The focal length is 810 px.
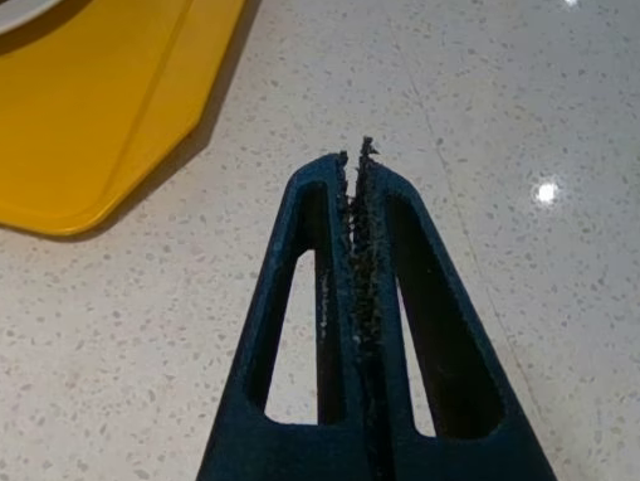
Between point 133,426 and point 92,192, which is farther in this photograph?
point 92,192

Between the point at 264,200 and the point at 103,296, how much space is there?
0.278ft

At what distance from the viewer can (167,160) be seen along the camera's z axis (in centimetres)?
37.9

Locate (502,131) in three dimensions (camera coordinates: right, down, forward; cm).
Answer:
(9.0, -5.4, 40.4)

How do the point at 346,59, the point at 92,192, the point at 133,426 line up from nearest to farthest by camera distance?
1. the point at 133,426
2. the point at 92,192
3. the point at 346,59

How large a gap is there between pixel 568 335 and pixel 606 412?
3.5cm

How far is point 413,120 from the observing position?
403 millimetres

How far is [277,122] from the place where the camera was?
395 mm

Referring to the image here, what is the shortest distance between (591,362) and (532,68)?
16.2cm

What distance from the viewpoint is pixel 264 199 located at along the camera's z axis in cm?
37.0

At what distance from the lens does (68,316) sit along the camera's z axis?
1.097 ft

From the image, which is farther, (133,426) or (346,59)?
(346,59)

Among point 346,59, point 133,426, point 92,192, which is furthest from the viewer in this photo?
point 346,59

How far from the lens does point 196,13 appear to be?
1.299ft

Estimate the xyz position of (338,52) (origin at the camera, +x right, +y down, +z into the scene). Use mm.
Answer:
(9, -98, 420)

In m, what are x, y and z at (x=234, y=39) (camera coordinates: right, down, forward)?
(-0.046, -0.105, 0.418)

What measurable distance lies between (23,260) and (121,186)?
54 millimetres

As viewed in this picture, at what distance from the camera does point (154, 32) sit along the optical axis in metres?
0.41

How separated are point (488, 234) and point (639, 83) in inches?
5.17

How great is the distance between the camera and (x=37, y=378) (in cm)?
32.1

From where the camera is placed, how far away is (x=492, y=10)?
0.45m

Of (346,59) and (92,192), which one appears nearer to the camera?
(92,192)

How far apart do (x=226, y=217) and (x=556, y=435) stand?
167mm
